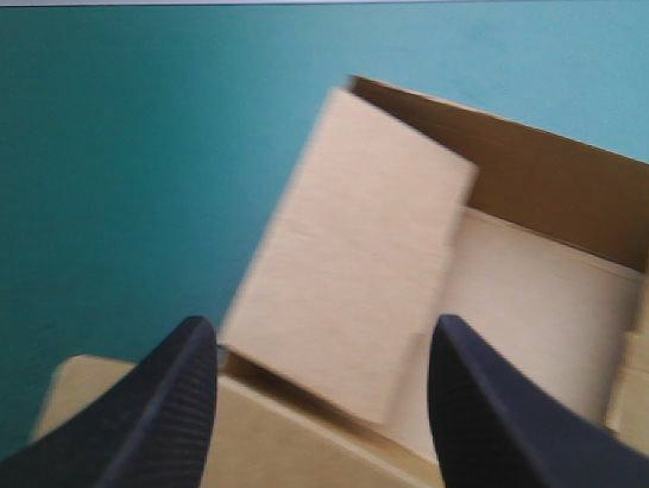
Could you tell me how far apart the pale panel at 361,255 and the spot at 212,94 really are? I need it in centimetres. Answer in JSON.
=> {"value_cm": 25.9}
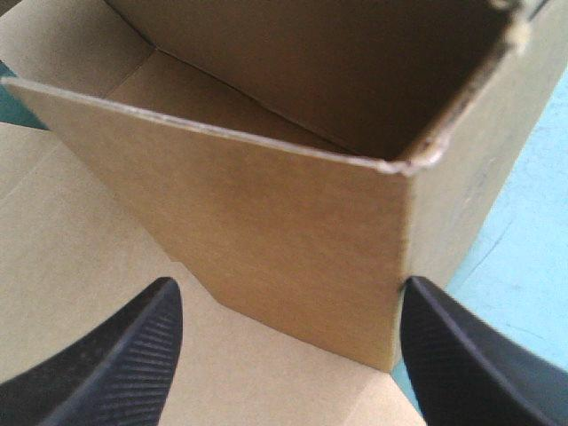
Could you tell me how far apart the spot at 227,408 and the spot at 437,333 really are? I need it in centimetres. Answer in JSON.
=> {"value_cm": 17.0}
